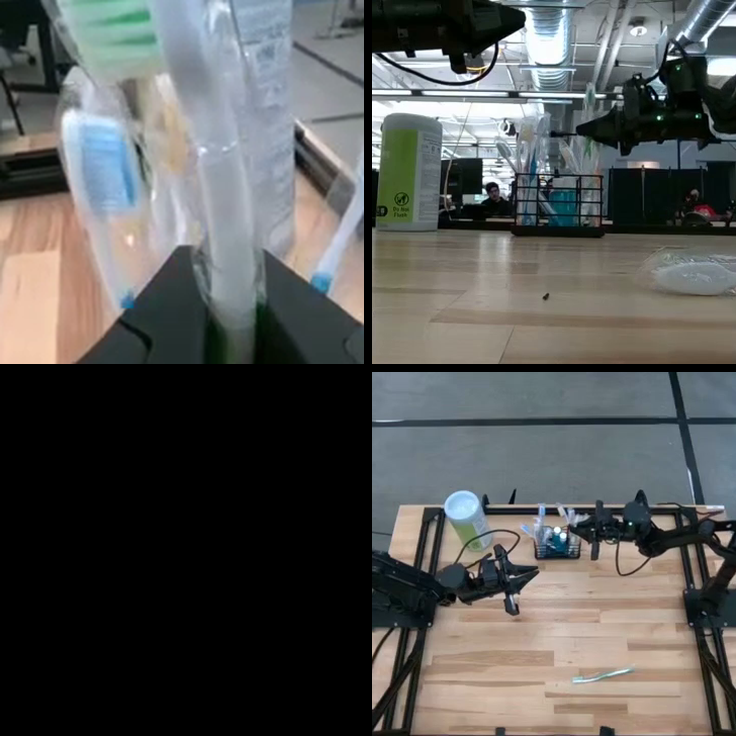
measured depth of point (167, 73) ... 72 millimetres
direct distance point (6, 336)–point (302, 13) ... 5323 millimetres
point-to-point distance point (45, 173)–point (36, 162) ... 34 millimetres
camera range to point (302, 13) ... 5328 millimetres
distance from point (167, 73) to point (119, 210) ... 92 millimetres
